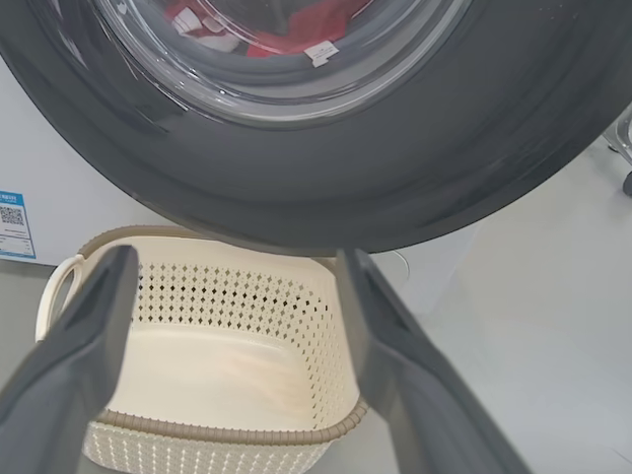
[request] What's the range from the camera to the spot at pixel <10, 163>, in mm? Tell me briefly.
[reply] Measured from the camera, the spot at pixel <10, 163> is 480 mm away.
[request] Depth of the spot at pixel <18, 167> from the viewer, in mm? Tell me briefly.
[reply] Along the camera's viewing axis, the spot at pixel <18, 167> is 484 mm out.
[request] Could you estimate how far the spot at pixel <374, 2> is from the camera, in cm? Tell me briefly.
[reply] The z-distance from the camera to the spot at pixel <374, 2> is 43.1 cm.
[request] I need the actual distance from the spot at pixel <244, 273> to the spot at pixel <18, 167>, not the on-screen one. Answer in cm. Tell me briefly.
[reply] Going straight from the spot at pixel <244, 273> to the spot at pixel <18, 167> covers 26.9 cm.
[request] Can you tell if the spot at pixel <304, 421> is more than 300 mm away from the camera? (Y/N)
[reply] Y
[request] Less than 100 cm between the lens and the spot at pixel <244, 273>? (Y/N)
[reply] Y
